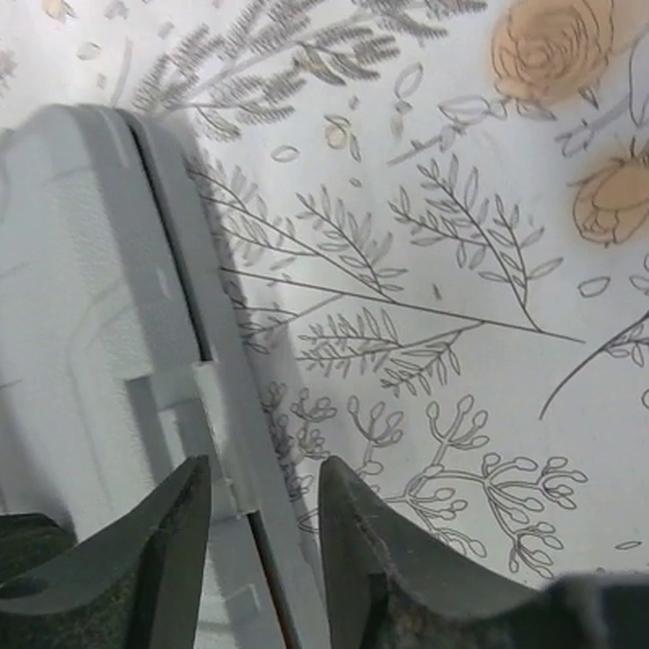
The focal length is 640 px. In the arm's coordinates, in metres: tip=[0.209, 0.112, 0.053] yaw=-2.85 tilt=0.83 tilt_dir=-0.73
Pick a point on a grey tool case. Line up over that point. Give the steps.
Grey tool case: pixel (59, 316)
Going straight down, the gripper lands at: (346, 427)
Error right in the image ≈ -0.061 m
Error up in the image ≈ 0.035 m
Image right, in the arm's axes = (cos(yaw), sin(yaw)) = (cos(-2.85), sin(-2.85)) = (-0.958, -0.287)
Image up, in the arm's axes = (-sin(yaw), cos(yaw)) = (0.287, -0.958)
Move = error right × image right + error up × image up = -0.061 × (-0.958, -0.287) + 0.035 × (0.287, -0.958) = (0.068, -0.016) m
New position = tip + move = (0.209, 0.112) + (0.068, -0.016) = (0.277, 0.096) m
Length of the move = √(0.068² + (-0.016)²) = 0.070 m
Lined up before moving (within 0.02 m)? 0.070 ≥ 0.02, so no
